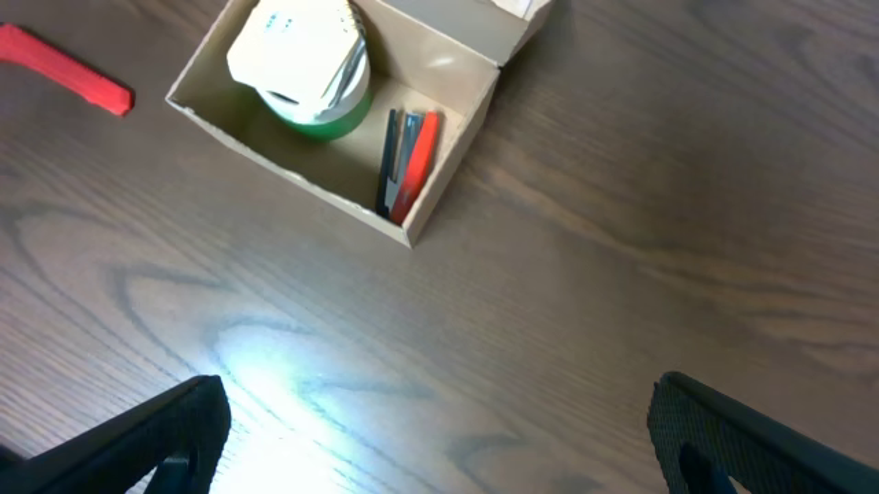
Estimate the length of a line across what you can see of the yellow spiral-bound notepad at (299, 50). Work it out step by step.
Actual size ≈ 8.7 cm
Opposite edges: (230, 50), (353, 50)
Size in the image = 353 - 230 = 123 px
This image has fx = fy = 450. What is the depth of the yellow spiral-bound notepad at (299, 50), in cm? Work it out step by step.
Distance = focal length × actual size / size in the image = 450 × 8.7 / 123 = 31.8 cm
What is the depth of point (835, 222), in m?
0.400
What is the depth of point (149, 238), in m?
0.390
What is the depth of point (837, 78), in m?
0.417
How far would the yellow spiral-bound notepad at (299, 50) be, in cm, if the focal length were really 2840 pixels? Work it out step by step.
Distance = focal length × actual size / size in the image = 2840 × 8.7 / 123 = 200.9 cm
